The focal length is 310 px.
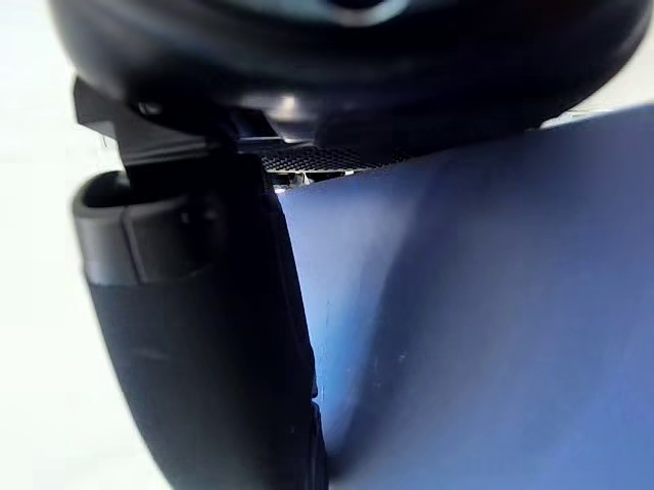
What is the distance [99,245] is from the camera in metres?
0.043

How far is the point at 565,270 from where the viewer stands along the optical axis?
0.170 feet

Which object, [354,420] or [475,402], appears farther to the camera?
[354,420]

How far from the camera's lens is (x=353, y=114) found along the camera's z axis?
6.4cm

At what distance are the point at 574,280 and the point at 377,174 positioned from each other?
6.7cm

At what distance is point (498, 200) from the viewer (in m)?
0.062

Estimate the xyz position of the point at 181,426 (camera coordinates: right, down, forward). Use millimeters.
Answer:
(-27, 31, 54)

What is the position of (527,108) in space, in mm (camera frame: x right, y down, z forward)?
(42, -30, 66)

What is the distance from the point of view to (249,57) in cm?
5.2

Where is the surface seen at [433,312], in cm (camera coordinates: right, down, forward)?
(2.3, 1.5, 7.2)

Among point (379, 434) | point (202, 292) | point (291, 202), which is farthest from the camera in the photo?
point (291, 202)

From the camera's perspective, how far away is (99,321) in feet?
0.161

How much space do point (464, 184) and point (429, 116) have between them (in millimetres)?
17

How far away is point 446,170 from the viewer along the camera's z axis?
77mm

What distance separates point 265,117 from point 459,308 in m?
0.058

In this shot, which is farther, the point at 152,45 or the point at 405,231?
the point at 405,231

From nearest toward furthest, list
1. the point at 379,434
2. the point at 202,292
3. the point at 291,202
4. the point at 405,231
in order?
1. the point at 202,292
2. the point at 405,231
3. the point at 379,434
4. the point at 291,202

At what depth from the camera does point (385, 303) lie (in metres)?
0.081

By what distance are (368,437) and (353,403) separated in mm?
12

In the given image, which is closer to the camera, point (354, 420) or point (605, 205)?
point (605, 205)

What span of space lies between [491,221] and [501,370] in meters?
0.029

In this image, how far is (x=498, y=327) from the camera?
5.9 centimetres
